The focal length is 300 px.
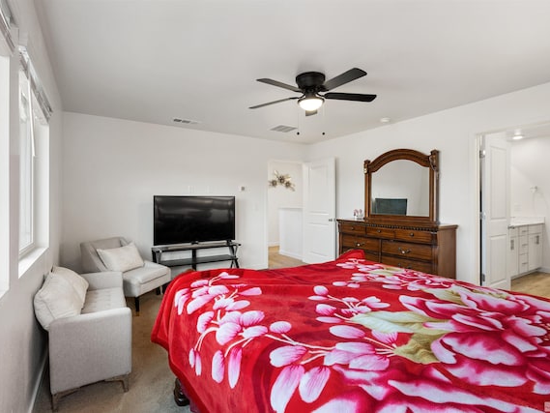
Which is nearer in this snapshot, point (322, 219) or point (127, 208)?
point (127, 208)

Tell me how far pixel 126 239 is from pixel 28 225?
1883mm

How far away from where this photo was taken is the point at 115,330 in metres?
1.97

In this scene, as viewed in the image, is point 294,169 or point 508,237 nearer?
point 508,237

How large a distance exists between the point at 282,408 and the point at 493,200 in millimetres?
4277

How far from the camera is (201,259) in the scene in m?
4.65

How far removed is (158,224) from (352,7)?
363 cm

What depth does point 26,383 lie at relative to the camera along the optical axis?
1704mm

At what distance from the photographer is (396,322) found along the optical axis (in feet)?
3.87

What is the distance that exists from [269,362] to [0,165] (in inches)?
58.6

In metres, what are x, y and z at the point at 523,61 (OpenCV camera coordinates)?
(2.16, -1.26, 2.59)

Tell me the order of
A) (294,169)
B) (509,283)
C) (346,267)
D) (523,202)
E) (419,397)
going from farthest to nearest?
(294,169)
(523,202)
(509,283)
(346,267)
(419,397)

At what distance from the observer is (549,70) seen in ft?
9.05

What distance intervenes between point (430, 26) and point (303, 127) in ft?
9.07

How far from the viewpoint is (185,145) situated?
190 inches

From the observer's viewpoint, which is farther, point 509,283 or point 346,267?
point 509,283

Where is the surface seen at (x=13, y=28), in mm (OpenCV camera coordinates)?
(-1229, -833, 1391)

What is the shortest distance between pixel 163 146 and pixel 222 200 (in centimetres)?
124

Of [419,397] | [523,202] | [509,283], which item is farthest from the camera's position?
[523,202]

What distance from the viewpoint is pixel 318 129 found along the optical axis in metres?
4.90

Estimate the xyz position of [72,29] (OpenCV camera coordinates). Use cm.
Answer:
(-143, -125, 210)

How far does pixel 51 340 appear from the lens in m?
1.84

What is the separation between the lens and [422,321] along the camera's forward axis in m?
1.19
